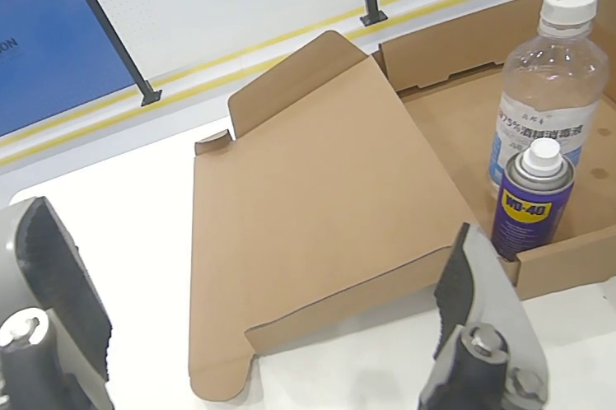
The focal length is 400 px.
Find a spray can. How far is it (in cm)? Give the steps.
Pixel: (537, 178)
Endpoints: (499, 187), (562, 210)
Apparent span = √((562 - 499)² + (210 - 187)²) = 67 px
Real span ≈ 4.3 cm
Distance = focal length × real span / apparent span = 400 × 4.3 / 67 = 25.7 cm
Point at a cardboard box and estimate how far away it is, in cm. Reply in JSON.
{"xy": [332, 208], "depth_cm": 37.2}
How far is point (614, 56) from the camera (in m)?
0.375
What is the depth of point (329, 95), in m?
0.473
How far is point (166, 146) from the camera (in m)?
0.605
